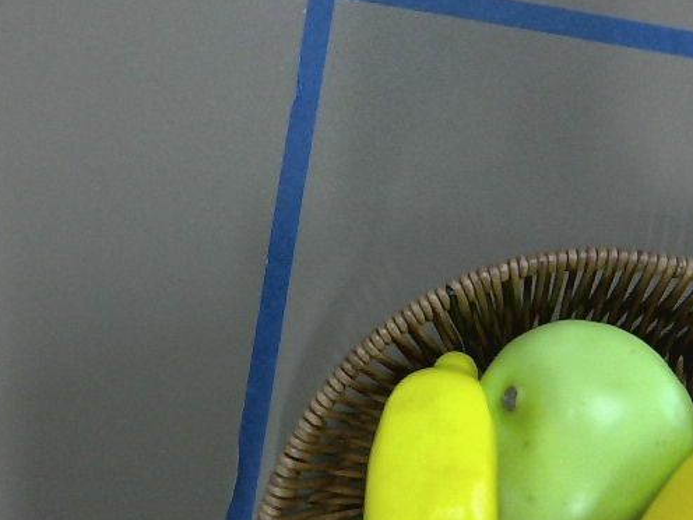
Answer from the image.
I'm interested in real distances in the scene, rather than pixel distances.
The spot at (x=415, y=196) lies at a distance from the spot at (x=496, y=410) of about 0.10m.
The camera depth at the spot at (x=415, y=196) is 0.25m.
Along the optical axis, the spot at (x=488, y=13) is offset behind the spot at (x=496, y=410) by 0.06m.
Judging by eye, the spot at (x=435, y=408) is 0.18m from the camera.
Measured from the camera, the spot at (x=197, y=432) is 0.26m away.
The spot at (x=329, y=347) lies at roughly 0.26m from the camera.
